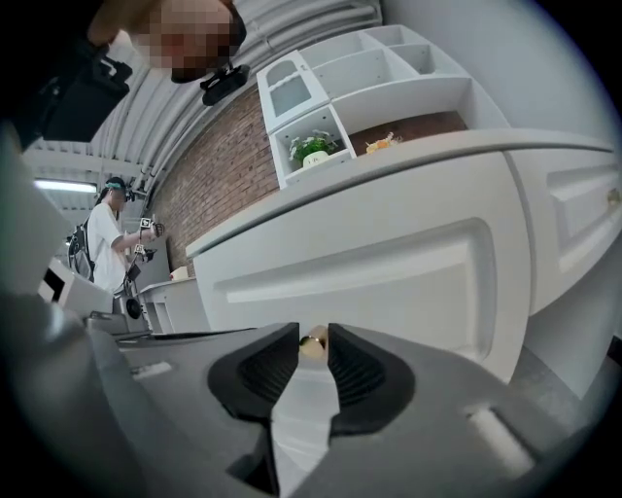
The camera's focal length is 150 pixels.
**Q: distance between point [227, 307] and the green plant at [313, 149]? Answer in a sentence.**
The actual distance between point [227, 307] and the green plant at [313, 149] is close to 60.9 cm.

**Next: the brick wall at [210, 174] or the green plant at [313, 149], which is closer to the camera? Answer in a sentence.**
Out of the brick wall at [210, 174] and the green plant at [313, 149], closest to the camera is the green plant.

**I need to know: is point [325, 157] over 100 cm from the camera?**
no

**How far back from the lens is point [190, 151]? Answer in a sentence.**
Relative to the camera, point [190, 151] sits at a depth of 135.8 cm.

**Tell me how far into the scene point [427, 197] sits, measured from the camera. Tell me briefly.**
Point [427, 197] lies at roughly 7.8 cm from the camera.

